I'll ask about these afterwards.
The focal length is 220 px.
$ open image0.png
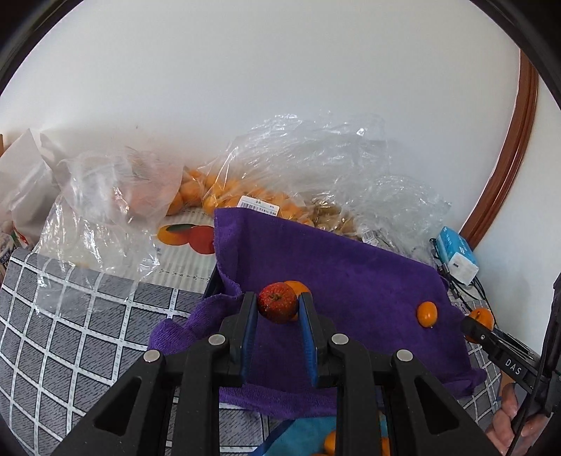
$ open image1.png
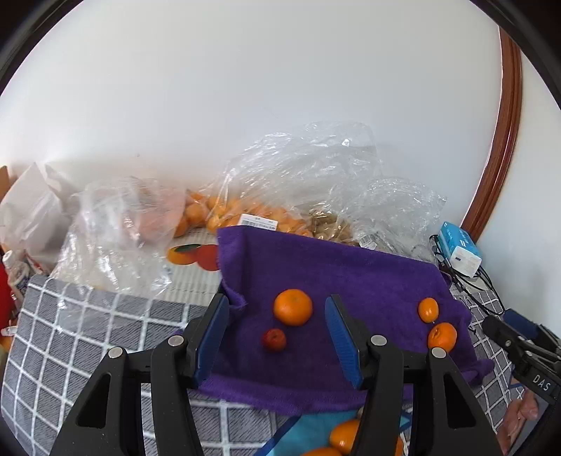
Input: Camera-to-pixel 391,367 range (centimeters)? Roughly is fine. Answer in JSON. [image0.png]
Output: {"result_cm": 6}
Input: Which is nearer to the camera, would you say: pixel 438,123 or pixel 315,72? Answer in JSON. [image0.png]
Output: {"result": "pixel 315,72"}
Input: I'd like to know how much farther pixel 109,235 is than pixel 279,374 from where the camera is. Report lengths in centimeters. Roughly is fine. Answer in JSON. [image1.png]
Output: {"result_cm": 4}
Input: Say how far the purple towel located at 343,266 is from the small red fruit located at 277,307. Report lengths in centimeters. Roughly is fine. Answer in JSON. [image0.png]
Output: {"result_cm": 19}
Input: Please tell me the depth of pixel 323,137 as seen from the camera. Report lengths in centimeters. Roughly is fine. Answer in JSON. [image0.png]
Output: {"result_cm": 27}
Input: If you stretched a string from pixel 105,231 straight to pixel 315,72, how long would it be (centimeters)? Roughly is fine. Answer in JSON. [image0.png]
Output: {"result_cm": 37}
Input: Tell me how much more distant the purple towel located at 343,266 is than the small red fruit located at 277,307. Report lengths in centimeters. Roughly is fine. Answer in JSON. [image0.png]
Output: {"result_cm": 17}
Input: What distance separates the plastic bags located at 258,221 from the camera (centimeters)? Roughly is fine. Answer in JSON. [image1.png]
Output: {"result_cm": 31}
